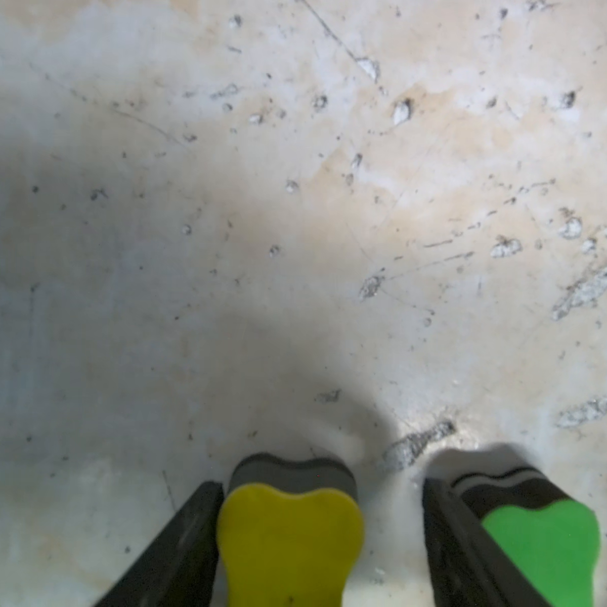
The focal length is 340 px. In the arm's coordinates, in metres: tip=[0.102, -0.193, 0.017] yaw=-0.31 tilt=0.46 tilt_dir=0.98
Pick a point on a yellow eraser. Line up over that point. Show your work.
Yellow eraser: at (290, 537)
Going straight down, the gripper lands at: (329, 496)
Gap right in the image ≈ -0.011 m
Gap up in the image ≈ -0.001 m
Image right, in the arm's axes = (cos(yaw), sin(yaw)) = (cos(-0.31), sin(-0.31)) = (0.952, -0.305)
Image up, in the arm's axes = (-sin(yaw), cos(yaw)) = (0.305, 0.952)
Move = gap right * image right + gap up * image up = -0.011 * (0.952, -0.305) + (-0.001) * (0.305, 0.952) = (-0.011, 0.002) m
New position = tip + move = (0.102, -0.193) + (-0.011, 0.002) = (0.091, -0.191) m
Length of the move = sqrt((-0.011)^2 + 0.002^2) = 0.011 m
Lined up already (within 0.02 m)? 0.011 < 0.02, so yes
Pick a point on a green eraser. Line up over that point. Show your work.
Green eraser: at (543, 542)
Going straight down, the gripper lands at: (329, 496)
Gap right in the image ≈ 0.060 m
Gap up in the image ≈ -0.012 m
Image right, in the arm's axes = (cos(yaw), sin(yaw)) = (cos(-0.31), sin(-0.31)) = (0.952, -0.305)
Image up, in the arm's axes = (-sin(yaw), cos(yaw)) = (0.305, 0.952)
Move = gap right * image right + gap up * image up = 0.060 * (0.952, -0.305) + (-0.012) * (0.305, 0.952) = (0.053, -0.030) m
New position = tip + move = (0.102, -0.193) + (0.053, -0.030) = (0.155, -0.223) m
Length of the move = sqrt(0.053^2 + (-0.030)^2) = 0.061 m
Lined up already (within 0.02 m)? 0.061 >= 0.02, so no
